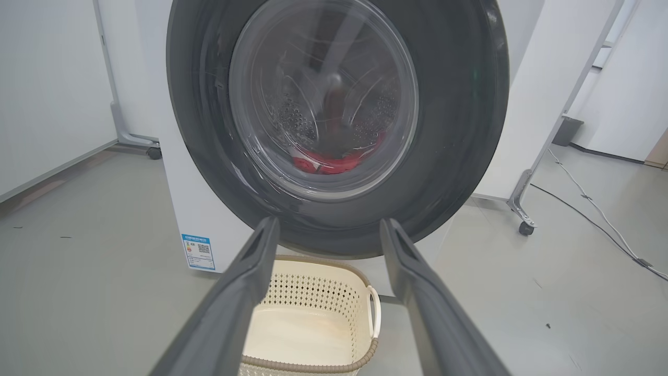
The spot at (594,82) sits 247.3 centimetres from the camera.
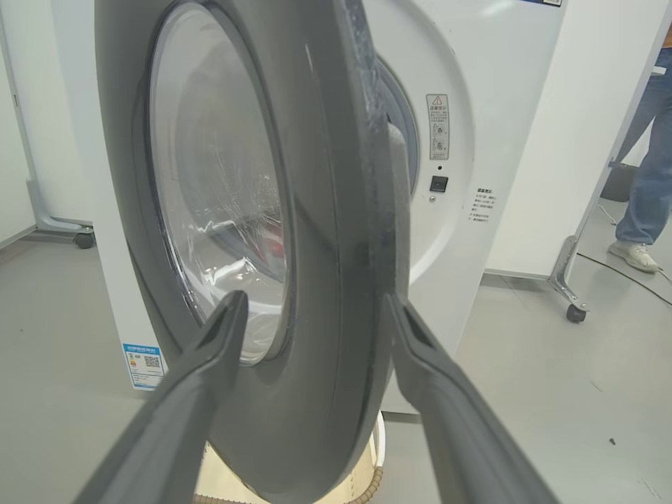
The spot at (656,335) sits 109.2 centimetres from the camera.
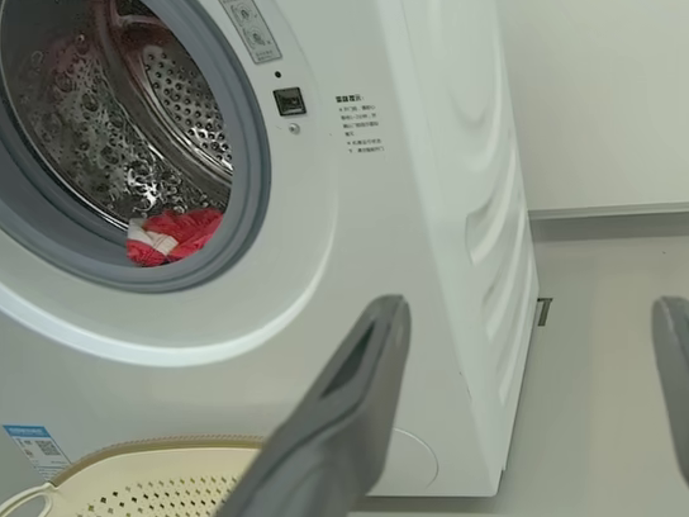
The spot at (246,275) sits 63.0 centimetres from the camera.
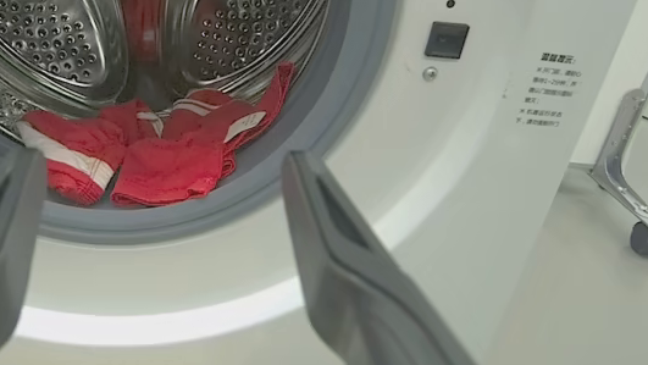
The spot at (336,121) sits 37.9 centimetres from the camera.
